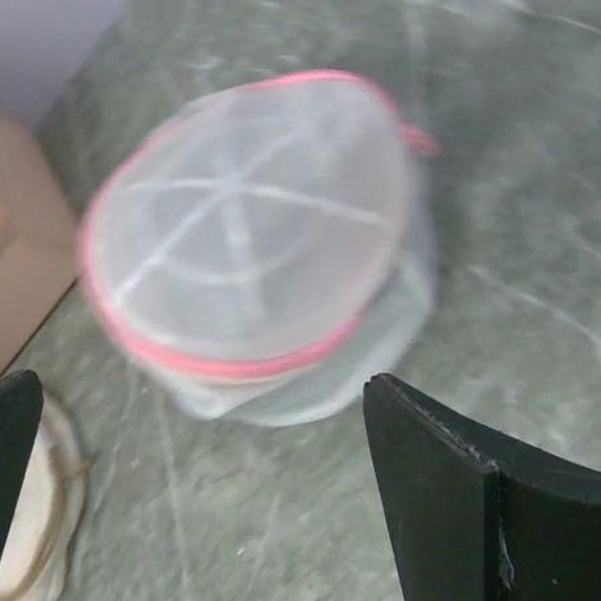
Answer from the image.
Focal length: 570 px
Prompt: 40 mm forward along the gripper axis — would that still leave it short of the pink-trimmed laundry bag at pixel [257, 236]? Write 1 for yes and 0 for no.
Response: 1

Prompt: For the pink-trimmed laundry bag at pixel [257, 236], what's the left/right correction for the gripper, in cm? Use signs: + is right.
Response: 2.0

